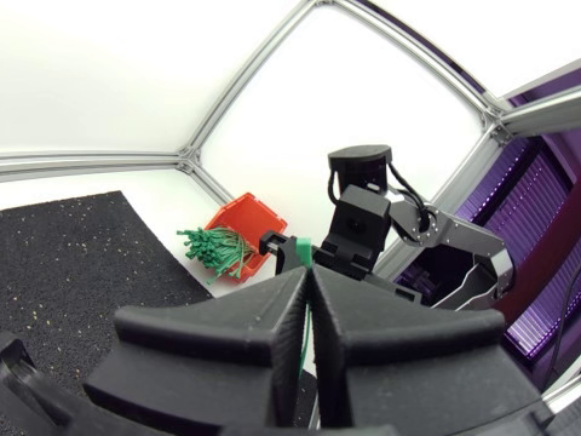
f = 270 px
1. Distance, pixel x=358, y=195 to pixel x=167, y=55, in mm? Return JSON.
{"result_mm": 573}
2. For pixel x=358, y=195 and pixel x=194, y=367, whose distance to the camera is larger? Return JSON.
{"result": "pixel x=358, y=195"}
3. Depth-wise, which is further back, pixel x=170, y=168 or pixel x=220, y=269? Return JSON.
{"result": "pixel x=170, y=168"}
